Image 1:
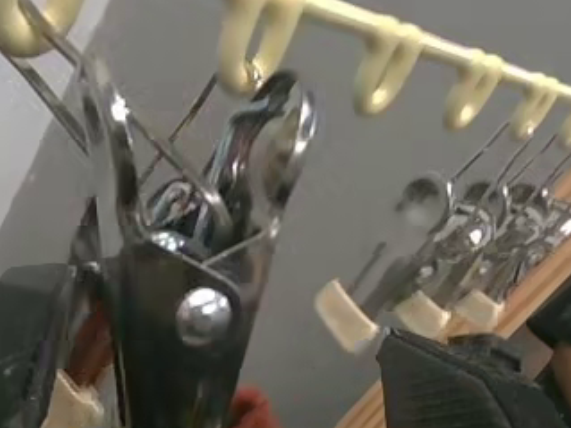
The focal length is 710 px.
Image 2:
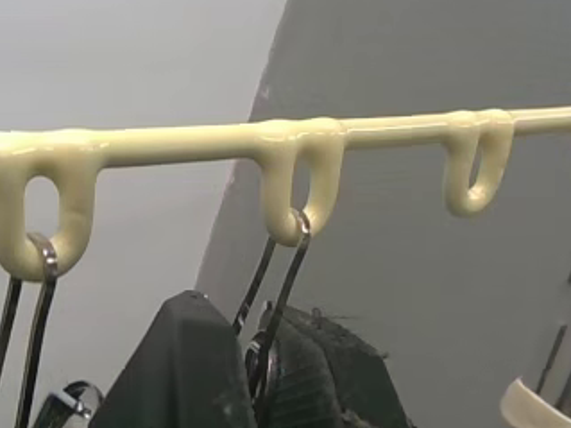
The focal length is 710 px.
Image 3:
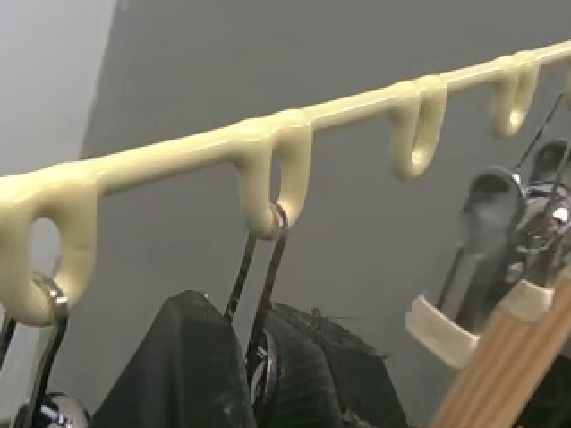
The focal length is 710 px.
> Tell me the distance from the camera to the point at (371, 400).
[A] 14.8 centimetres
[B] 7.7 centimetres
B
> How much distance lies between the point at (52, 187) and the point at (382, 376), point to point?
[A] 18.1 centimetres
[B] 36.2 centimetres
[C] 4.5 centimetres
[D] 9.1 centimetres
C
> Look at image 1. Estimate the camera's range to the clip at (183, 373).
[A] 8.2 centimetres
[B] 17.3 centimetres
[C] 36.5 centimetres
A
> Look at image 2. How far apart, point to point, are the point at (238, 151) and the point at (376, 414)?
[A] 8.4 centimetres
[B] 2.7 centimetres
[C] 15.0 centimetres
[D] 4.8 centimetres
D
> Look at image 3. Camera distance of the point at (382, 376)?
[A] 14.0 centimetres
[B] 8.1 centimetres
B
